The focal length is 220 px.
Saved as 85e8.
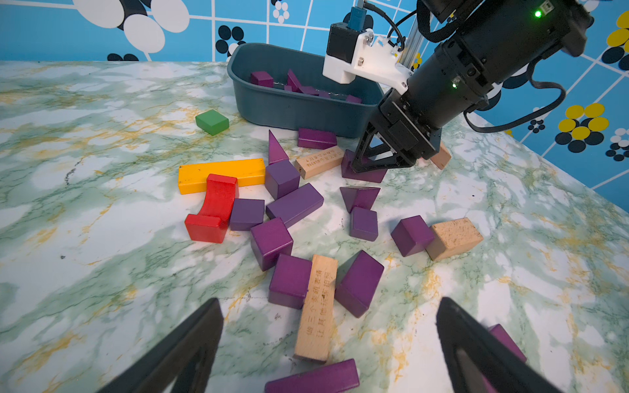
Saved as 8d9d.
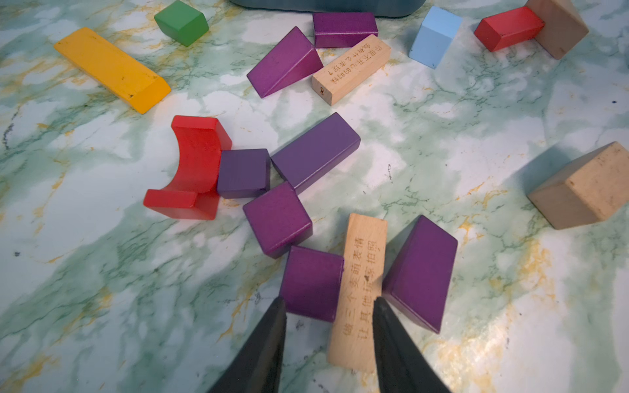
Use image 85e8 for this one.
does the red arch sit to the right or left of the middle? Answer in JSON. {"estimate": "left"}
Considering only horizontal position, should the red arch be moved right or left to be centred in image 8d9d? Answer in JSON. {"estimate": "right"}
